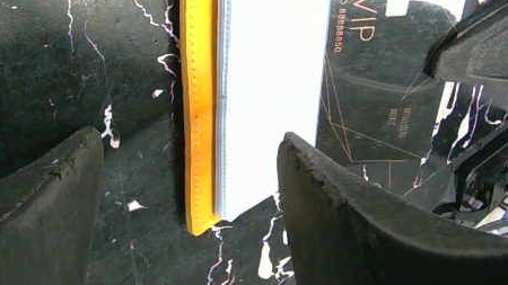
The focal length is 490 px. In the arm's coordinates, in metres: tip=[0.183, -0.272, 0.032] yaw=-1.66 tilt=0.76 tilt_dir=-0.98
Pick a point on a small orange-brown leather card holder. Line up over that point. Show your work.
Small orange-brown leather card holder: at (200, 99)
Going straight down, the gripper lands at: (155, 116)
Gap right in the picture ≈ 0.015 m
Gap up in the picture ≈ 0.003 m
Picture right, in the arm's axes = (cos(yaw), sin(yaw)) = (cos(-1.66), sin(-1.66)) = (-0.089, -0.996)
Picture up, in the arm's axes = (-sin(yaw), cos(yaw)) = (0.996, -0.089)
Move = gap right · picture right + gap up · picture up = 0.015 · (-0.089, -0.996) + 0.003 · (0.996, -0.089) = (0.002, -0.015) m
New position = tip + move = (0.183, -0.272) + (0.002, -0.015) = (0.185, -0.287) m
Distance to move = √(0.002² + (-0.015)²) = 0.015 m
Lined up to begin with (within 0.02 m)? 0.015 < 0.02, so yes
